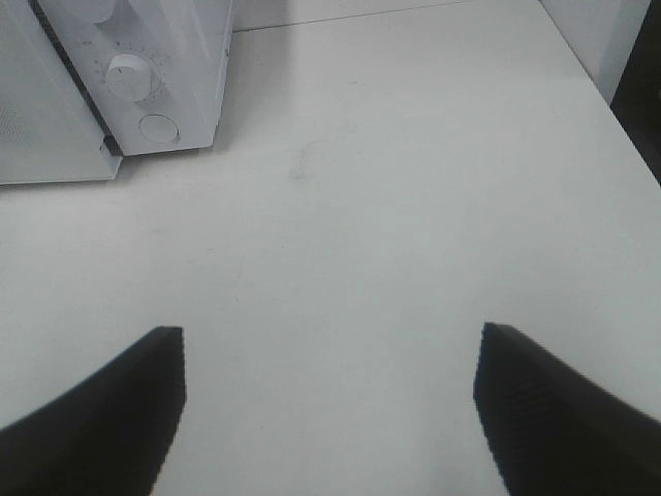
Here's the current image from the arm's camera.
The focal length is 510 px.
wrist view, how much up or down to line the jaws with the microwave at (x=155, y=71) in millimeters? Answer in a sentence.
Aligning the fingers with the microwave, as seen in the wrist camera, takes a vertical move of 38 millimetres up.
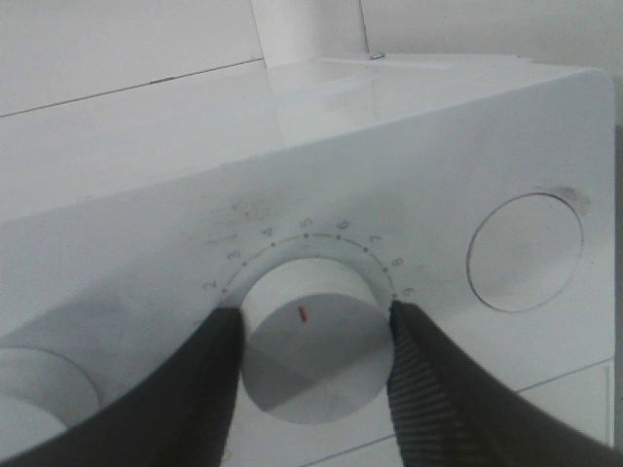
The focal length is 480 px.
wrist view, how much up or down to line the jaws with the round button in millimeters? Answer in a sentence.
Aligning the fingers with the round button, as seen in the wrist camera, takes a vertical move of 16 millimetres up.
